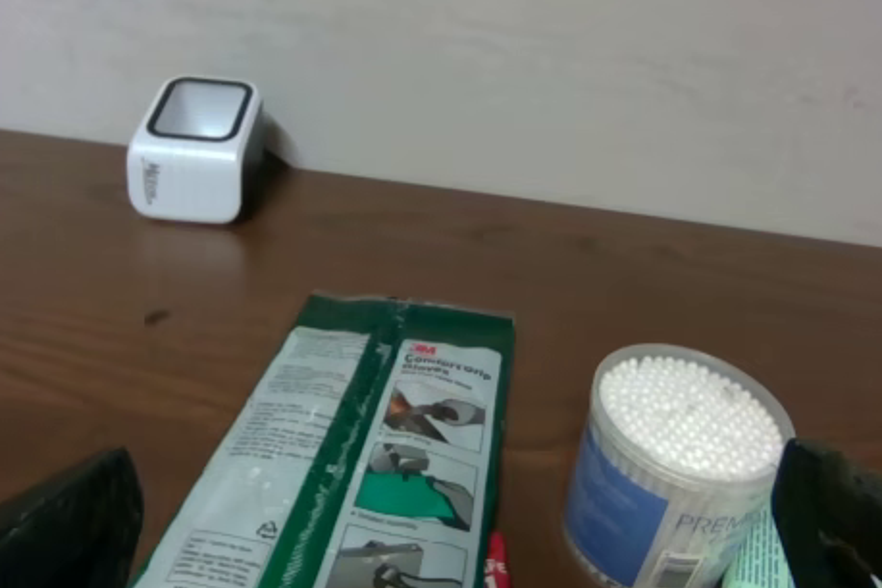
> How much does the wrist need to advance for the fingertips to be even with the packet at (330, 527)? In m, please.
Approximately 0.119 m.
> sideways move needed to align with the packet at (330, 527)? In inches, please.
About 1.9 in to the left.
